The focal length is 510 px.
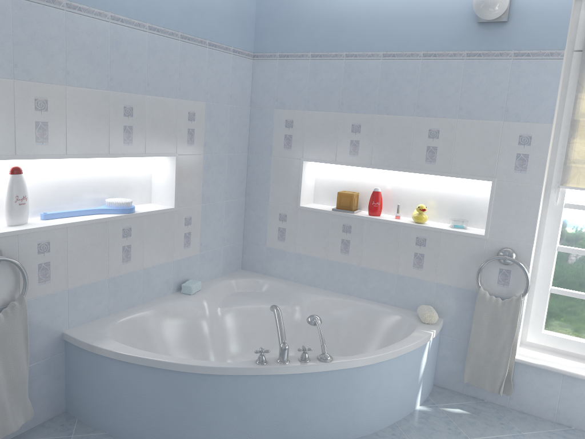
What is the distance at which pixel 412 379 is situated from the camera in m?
2.83

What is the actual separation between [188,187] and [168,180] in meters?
0.15

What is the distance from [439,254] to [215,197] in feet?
5.00

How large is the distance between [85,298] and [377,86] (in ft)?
6.93

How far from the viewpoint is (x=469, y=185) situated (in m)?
3.16

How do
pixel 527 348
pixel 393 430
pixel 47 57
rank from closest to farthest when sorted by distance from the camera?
pixel 47 57
pixel 393 430
pixel 527 348

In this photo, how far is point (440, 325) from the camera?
9.97 feet

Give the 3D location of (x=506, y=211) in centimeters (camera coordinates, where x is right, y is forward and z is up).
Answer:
(122, 290, 5)

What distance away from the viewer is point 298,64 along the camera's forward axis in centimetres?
345

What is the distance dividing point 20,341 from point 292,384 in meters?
1.26

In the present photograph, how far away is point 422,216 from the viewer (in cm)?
318

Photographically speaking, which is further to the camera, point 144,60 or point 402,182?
point 402,182

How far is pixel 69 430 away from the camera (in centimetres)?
251

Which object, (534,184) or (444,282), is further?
(444,282)

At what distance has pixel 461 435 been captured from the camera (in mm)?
2702

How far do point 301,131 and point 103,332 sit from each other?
71.2 inches

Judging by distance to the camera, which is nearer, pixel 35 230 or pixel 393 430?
pixel 35 230

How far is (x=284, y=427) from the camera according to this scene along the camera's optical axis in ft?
8.04

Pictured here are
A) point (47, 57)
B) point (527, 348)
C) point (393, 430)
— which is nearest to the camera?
point (47, 57)

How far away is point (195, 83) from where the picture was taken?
10.3 ft

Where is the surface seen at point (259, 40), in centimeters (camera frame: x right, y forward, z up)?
(-24, 358, 127)

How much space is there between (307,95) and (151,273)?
61.2 inches

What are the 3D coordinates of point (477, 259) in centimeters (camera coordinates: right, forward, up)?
(110, 301, -24)
